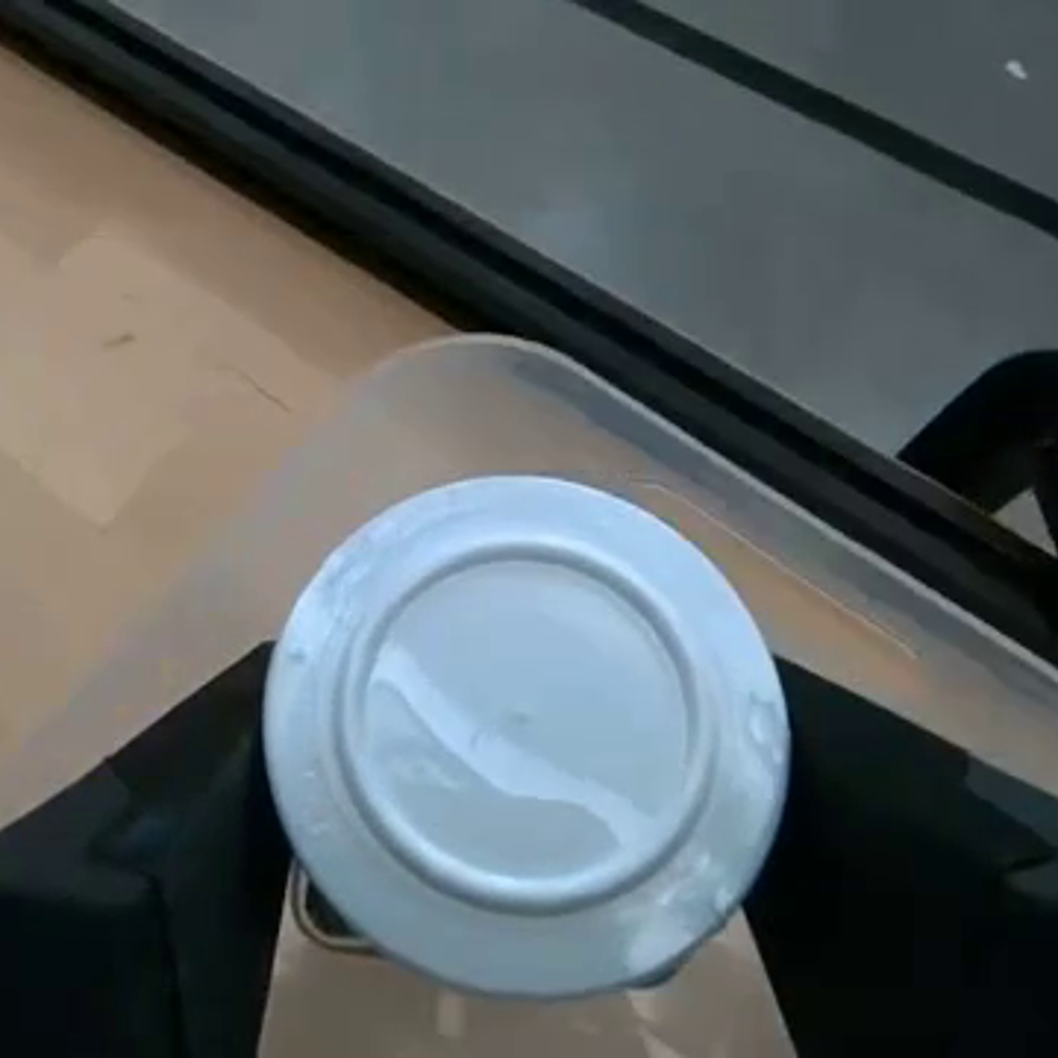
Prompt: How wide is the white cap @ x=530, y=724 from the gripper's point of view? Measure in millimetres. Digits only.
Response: 45

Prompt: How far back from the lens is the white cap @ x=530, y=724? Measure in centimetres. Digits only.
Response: 8.3

